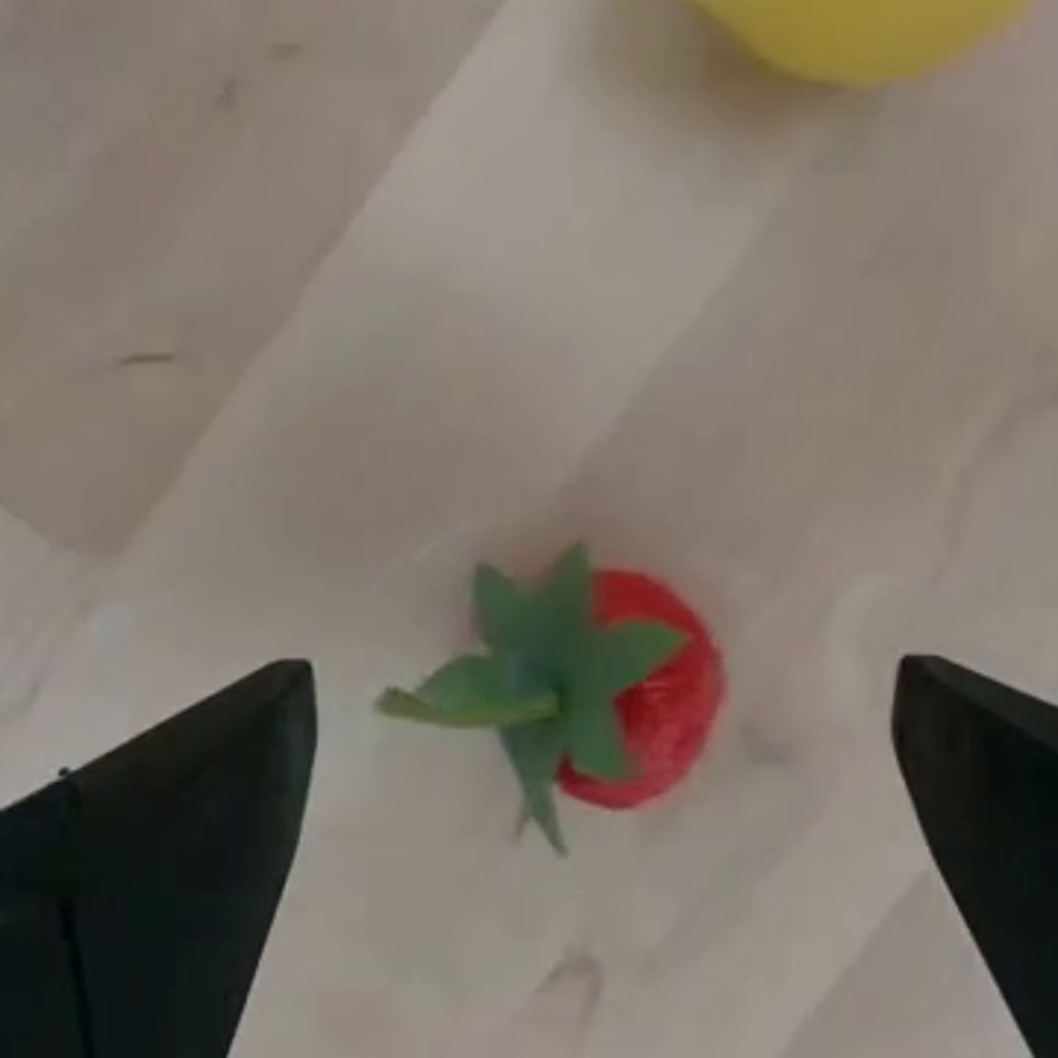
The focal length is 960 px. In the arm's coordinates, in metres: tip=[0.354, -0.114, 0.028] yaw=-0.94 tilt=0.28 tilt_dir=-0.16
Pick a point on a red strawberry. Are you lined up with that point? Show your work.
Red strawberry: pixel (624, 700)
Where the gripper would land: (590, 669)
Error right in the picture ≈ 0.005 m
Error up in the picture ≈ -0.005 m
Picture right, in the arm's axes = (cos(yaw), sin(yaw)) = (cos(-0.94), sin(-0.94)) = (0.590, -0.808)
Picture up, in the arm's axes = (-sin(yaw), cos(yaw)) = (0.808, 0.590)
Move = error right × picture right + error up × picture up = 0.005 × (0.590, -0.808) + (-0.005) × (0.808, 0.590) = (-0.001, -0.007) m
Target = tip + move = (0.354, -0.114) + (-0.001, -0.007) = (0.353, -0.121) m
Length of the move = √((-0.001)² + (-0.007)²) = 0.007 m
Lined up (within 0.02 m)? 0.007 < 0.02, so yes
